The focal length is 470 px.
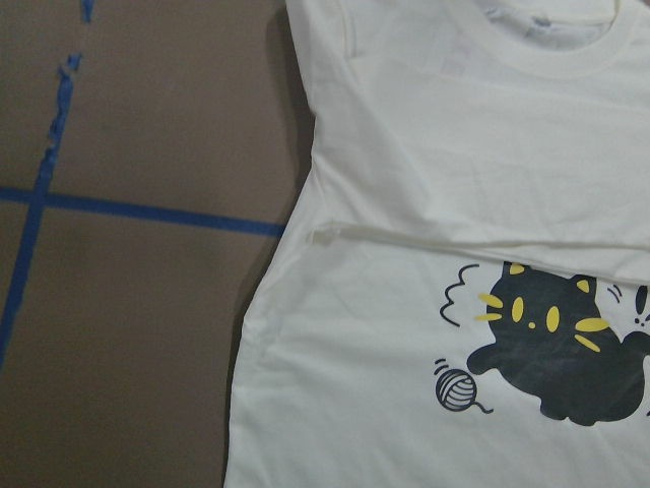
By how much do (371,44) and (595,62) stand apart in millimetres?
211

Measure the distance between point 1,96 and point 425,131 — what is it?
0.312m

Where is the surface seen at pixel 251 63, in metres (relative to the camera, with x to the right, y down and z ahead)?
(-0.057, -0.142, 0.366)

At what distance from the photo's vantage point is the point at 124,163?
0.335 meters

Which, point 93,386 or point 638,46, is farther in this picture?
point 638,46

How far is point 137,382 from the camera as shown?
1.019ft

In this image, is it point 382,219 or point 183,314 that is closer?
point 183,314

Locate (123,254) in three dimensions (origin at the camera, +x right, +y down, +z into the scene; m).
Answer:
(-0.138, 0.005, 0.324)

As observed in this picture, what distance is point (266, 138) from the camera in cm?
35.7

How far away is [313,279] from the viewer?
34.2cm

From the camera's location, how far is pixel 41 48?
1.116 feet

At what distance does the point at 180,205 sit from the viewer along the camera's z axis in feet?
1.104

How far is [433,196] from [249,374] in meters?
0.192

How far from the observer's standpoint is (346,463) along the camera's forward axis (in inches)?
12.77

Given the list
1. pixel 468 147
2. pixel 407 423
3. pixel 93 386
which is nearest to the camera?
pixel 93 386

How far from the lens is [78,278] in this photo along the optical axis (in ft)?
1.037

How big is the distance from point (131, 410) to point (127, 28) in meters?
0.275

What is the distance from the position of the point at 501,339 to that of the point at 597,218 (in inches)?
5.36

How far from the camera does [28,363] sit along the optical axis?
0.301m

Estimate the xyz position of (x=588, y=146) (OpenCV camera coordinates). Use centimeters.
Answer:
(22.6, -8.6, 40.6)

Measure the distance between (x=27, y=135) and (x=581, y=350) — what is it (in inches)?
17.26

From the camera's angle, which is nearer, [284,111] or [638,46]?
[284,111]

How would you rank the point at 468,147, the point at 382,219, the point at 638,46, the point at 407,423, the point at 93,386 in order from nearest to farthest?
the point at 93,386
the point at 407,423
the point at 382,219
the point at 468,147
the point at 638,46
